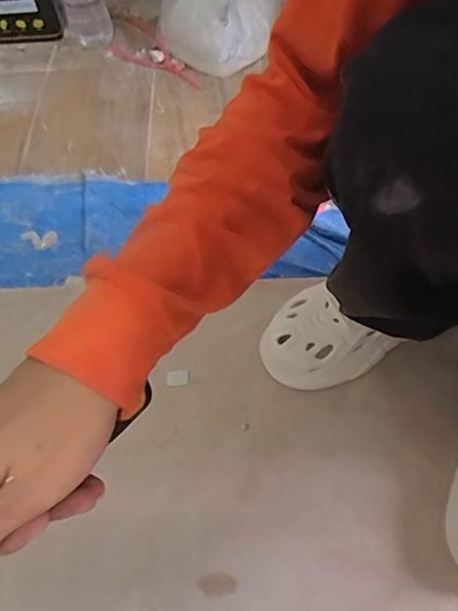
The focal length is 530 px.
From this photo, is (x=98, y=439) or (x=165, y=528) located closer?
(x=98, y=439)

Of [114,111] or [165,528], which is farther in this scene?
[114,111]

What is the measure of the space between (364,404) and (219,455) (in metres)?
0.165

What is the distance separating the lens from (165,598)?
0.487 m

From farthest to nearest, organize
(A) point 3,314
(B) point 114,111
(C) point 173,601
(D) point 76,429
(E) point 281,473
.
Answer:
1. (B) point 114,111
2. (A) point 3,314
3. (E) point 281,473
4. (C) point 173,601
5. (D) point 76,429

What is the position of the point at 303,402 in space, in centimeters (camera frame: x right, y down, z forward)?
(8.3, 10.6, 58.0)

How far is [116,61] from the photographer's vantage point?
1.040 m

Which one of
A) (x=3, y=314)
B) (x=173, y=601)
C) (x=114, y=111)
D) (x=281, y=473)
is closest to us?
(x=173, y=601)

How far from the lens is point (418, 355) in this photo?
0.596m

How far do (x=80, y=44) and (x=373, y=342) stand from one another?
2.959 ft

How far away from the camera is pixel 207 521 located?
0.513 meters

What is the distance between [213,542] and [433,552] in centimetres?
20.6

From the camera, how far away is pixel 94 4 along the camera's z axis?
40.30 inches

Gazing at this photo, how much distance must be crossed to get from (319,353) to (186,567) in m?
0.239

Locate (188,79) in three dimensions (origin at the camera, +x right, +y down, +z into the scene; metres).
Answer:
(-0.074, -0.427, 1.003)

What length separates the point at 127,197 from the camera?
2.695 ft

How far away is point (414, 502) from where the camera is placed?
1.671 feet

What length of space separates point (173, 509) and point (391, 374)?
0.272m

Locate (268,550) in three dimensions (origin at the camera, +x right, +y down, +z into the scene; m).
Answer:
(0.038, 0.228, 0.497)

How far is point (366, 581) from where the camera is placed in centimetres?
47.8

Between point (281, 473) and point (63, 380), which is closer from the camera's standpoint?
point (63, 380)

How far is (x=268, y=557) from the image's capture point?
495mm

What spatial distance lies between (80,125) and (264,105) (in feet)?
2.294
